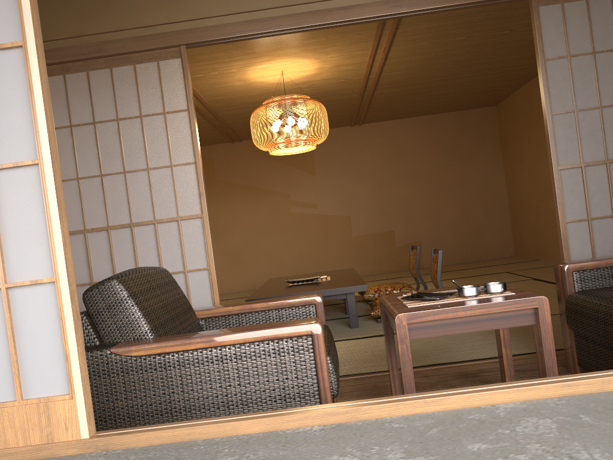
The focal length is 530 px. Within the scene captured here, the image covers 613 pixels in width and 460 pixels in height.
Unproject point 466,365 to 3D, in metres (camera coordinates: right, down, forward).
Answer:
(0.87, 0.68, 2.88)

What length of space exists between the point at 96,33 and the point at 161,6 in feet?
1.31

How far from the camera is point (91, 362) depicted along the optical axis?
5.83ft

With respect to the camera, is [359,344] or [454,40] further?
[454,40]

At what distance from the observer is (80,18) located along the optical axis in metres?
2.99

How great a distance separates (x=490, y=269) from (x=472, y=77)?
258 cm

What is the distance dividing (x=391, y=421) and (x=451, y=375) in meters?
1.66

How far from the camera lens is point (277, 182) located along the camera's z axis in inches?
349

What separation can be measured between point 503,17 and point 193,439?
15.4 feet

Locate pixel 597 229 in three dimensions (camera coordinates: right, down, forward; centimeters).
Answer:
(166, -7, 302)

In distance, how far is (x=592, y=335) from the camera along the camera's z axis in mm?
2197

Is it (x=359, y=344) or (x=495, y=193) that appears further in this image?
(x=495, y=193)

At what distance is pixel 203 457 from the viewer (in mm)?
1145

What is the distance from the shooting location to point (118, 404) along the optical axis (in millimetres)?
1778

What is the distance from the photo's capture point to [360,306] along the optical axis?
5.53 m

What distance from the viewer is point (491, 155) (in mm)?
8736

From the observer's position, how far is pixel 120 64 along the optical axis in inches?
116

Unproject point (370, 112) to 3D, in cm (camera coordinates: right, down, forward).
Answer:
(96, -192, 798)

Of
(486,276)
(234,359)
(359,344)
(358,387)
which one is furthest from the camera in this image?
(486,276)

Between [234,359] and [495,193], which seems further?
[495,193]

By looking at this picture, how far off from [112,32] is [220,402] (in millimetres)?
2243

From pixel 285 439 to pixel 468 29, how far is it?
469 centimetres

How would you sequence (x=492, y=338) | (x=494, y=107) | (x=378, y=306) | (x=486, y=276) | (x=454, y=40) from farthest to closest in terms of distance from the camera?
(x=494, y=107) > (x=486, y=276) > (x=454, y=40) > (x=378, y=306) > (x=492, y=338)
